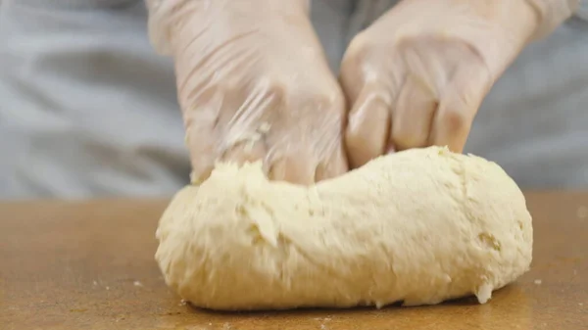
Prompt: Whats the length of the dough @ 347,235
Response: roughly 21.5 cm

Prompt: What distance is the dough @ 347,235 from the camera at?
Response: roughly 57.1 cm

